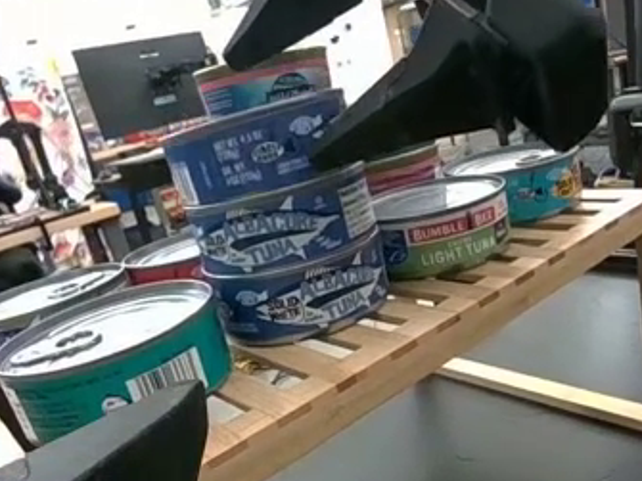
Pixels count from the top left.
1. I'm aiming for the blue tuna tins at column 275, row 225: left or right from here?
left
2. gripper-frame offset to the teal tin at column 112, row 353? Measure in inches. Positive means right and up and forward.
-3.9, -1.3, 3.7
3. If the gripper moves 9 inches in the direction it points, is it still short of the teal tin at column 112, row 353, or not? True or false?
False
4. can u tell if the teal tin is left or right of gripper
left
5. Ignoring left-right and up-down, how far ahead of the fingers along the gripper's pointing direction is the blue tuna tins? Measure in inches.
5.9
